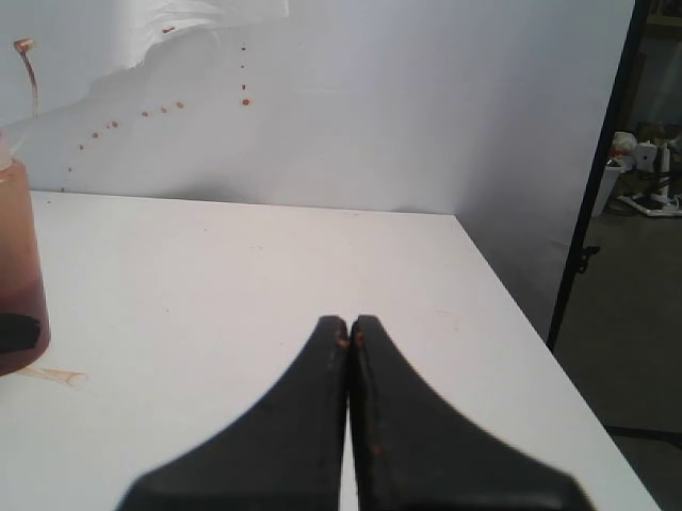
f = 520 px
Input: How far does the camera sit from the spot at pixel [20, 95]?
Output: 24.7 in
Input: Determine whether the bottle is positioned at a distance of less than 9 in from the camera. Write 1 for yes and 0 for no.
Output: 0
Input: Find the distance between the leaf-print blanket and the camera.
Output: I don't see any leaf-print blanket in this image.
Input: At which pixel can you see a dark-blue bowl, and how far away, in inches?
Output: I'd need a view that shows the dark-blue bowl, and this one doesn't.
